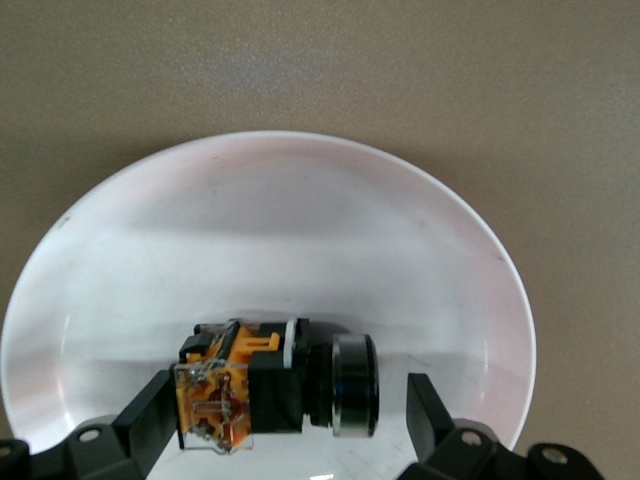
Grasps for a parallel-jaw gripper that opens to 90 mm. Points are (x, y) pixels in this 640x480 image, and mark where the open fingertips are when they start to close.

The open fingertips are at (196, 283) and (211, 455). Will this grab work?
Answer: Yes

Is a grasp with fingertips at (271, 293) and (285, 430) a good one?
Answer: Yes

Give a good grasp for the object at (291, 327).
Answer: [[170, 370], [384, 361]]

